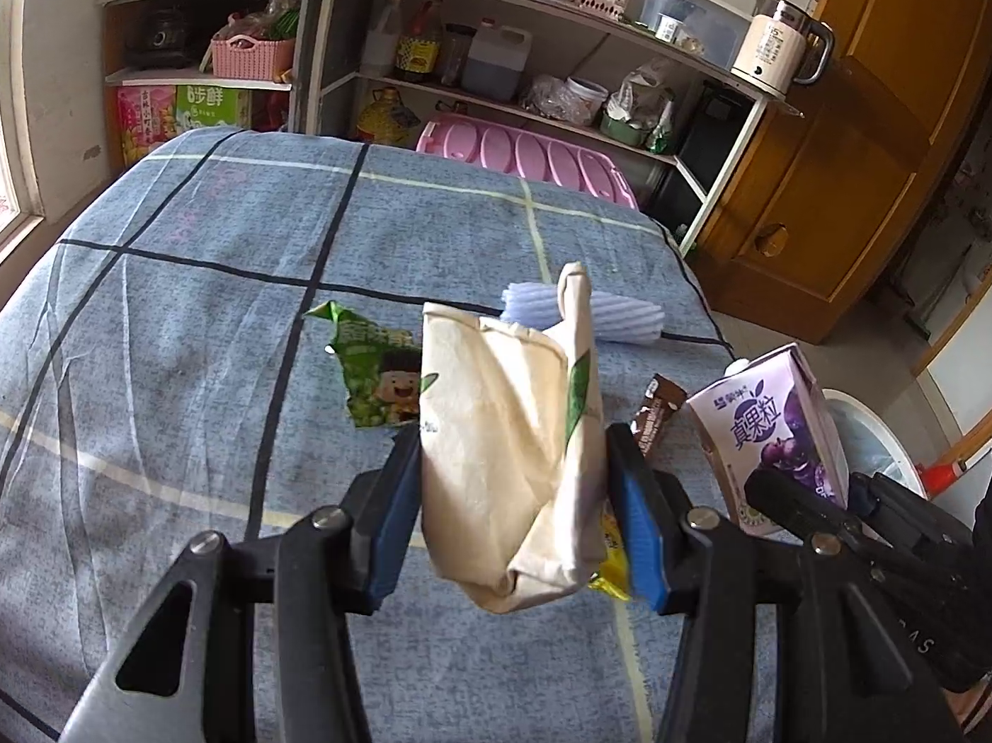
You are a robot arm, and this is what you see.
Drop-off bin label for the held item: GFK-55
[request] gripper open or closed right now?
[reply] Closed on an item
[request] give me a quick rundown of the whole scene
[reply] A gripper is holding a crumpled cream item above a bed-like surface covered in blue checked fabric. A green packet, a brown wrapper, a yellow wrapper and a pale ribbed roll lie on the fabric, with a purple and white drink carton at the right near a second gripper. Shelves with bottles and containers and a wooden door are in the background.
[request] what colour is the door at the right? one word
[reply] Brown
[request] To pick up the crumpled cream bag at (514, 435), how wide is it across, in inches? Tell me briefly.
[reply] About 1.8 in, judging by the image.
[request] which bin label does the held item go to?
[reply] GFK-55
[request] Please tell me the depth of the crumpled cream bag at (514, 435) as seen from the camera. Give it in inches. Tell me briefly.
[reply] Maybe 3.9 in.
